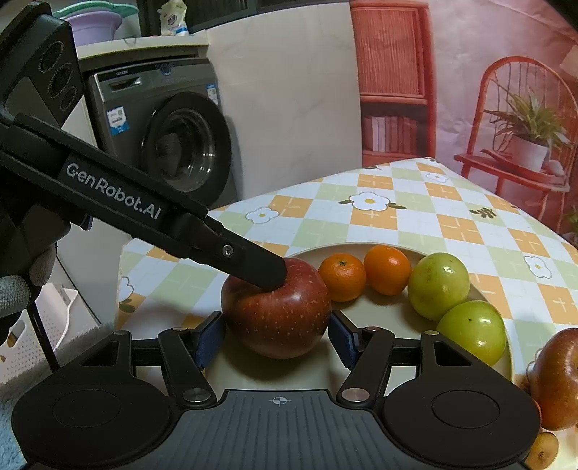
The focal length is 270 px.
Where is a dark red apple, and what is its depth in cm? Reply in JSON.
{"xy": [281, 324], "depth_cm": 11.9}
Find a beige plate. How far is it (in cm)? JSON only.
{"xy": [235, 367], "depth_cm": 15.9}
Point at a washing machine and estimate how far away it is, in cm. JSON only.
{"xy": [157, 116], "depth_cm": 74.5}
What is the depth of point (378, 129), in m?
0.648
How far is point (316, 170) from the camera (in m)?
1.113
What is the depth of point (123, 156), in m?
0.698
